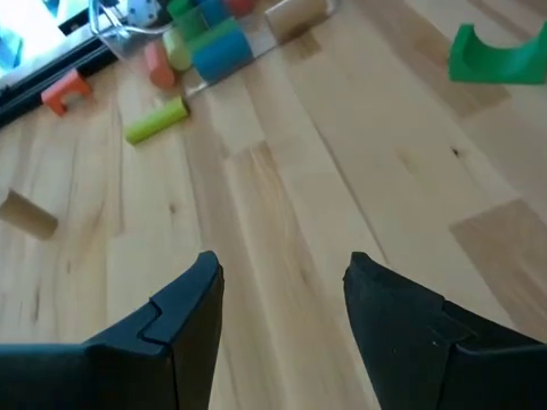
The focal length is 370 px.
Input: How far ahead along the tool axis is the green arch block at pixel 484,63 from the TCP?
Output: about 19.8 cm
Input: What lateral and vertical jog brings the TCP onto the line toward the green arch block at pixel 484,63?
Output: 16.6 cm right / 6.5 cm up
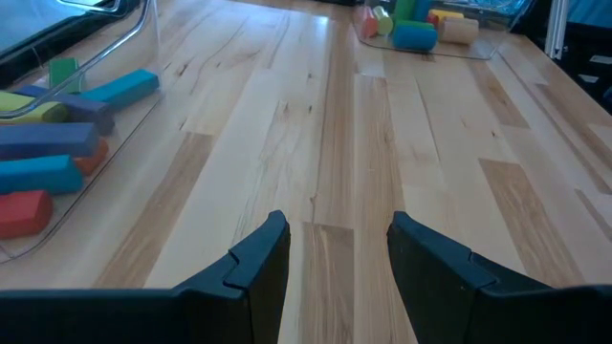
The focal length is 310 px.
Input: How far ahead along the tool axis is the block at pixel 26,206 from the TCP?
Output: about 8.1 cm
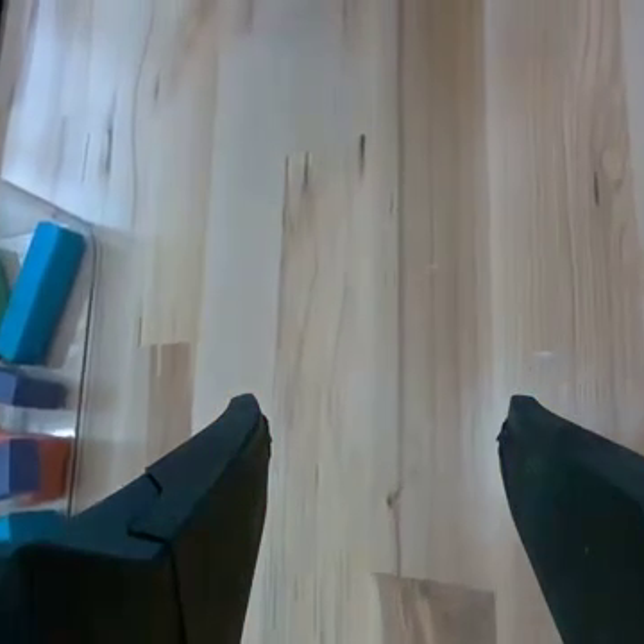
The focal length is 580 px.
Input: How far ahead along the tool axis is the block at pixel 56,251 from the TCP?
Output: about 20.3 cm
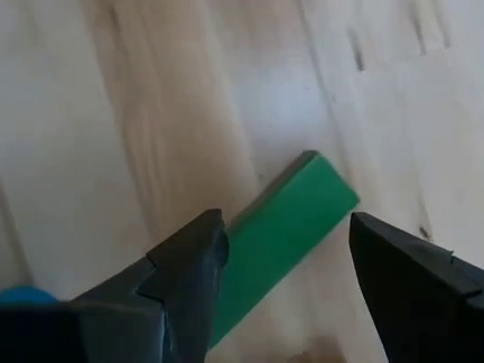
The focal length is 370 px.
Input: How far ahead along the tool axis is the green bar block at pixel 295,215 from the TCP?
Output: about 1.4 cm
